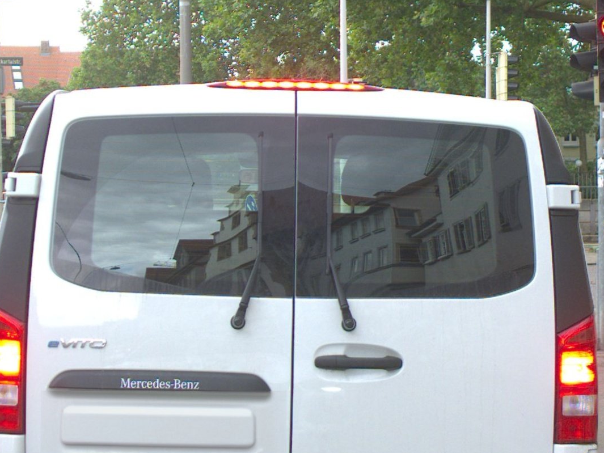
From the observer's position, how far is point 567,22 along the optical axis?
49.1m

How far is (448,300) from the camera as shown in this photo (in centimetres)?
556

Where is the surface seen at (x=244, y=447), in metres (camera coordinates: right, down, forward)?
(-0.16, 0.62, 5.47)

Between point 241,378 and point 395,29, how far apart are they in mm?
44190

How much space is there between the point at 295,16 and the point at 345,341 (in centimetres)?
4289

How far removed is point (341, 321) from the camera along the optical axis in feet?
17.9

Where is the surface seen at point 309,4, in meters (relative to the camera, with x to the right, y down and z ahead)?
(0.19, -5.42, 47.95)

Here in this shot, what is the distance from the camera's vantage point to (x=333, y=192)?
18.1ft

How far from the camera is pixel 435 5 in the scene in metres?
50.1

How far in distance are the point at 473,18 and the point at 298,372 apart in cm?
4736

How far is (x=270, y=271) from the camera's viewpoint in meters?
5.41

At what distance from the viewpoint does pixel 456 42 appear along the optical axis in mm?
52550

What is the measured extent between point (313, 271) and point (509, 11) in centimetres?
4541

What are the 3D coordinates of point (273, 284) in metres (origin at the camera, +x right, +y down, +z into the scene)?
(-0.08, 0.16, 5.45)

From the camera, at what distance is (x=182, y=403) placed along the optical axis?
5.42 metres

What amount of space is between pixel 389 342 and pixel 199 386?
0.55m

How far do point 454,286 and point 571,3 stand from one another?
44134 millimetres

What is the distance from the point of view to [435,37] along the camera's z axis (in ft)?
165
